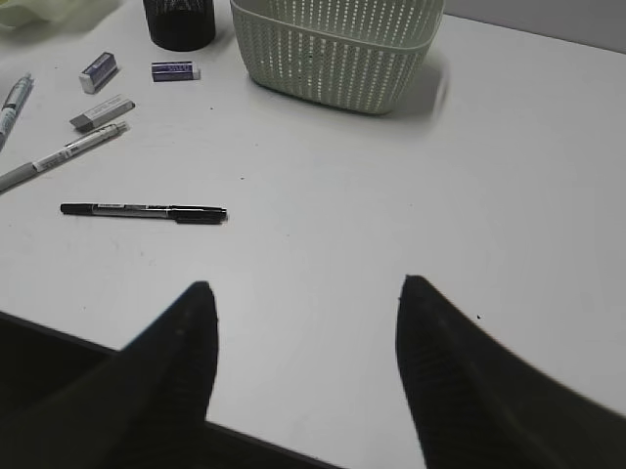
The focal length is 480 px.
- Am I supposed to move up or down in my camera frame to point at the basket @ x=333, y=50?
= up
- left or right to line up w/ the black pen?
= left
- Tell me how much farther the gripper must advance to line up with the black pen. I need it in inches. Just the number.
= 10.9
